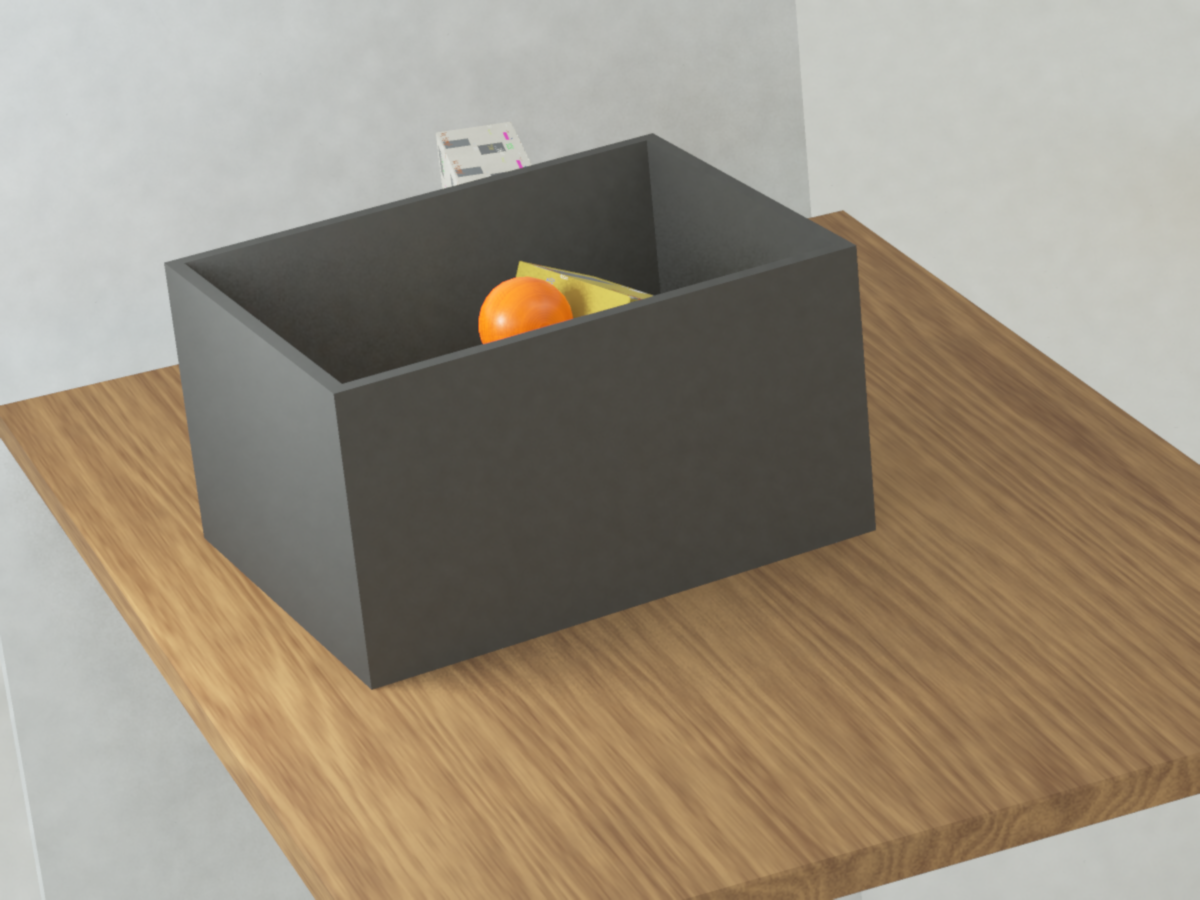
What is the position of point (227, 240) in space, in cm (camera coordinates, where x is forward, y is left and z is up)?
(335.7, 31.3, 17.6)

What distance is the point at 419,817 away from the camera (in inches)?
100.15

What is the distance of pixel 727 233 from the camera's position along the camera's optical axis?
9.608 ft

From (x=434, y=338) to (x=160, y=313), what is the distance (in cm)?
45.1

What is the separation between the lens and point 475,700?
2.68 m

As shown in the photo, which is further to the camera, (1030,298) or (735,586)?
(1030,298)

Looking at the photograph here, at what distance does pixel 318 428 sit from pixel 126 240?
708mm

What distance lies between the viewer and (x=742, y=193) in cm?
288.9

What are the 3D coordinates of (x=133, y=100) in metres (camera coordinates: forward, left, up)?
(3.281, 0.383, 0.287)

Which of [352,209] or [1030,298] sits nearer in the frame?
[352,209]

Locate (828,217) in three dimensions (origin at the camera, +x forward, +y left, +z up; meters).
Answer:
(3.438, -0.197, 0.200)

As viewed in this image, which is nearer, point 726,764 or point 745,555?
point 726,764

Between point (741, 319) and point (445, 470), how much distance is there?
9.34 inches

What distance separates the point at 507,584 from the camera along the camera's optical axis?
2734 millimetres

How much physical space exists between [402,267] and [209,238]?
44.3cm

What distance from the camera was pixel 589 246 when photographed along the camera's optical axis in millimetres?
3017

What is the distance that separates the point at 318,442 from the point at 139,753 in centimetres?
89.5

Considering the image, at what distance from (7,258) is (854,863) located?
113.0cm

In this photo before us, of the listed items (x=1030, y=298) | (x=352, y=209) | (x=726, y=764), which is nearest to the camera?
(x=726, y=764)

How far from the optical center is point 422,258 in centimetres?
295.3

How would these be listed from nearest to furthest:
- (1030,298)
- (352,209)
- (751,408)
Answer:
(751,408) → (352,209) → (1030,298)

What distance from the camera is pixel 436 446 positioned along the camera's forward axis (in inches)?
105.14

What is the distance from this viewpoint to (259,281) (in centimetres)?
289.6
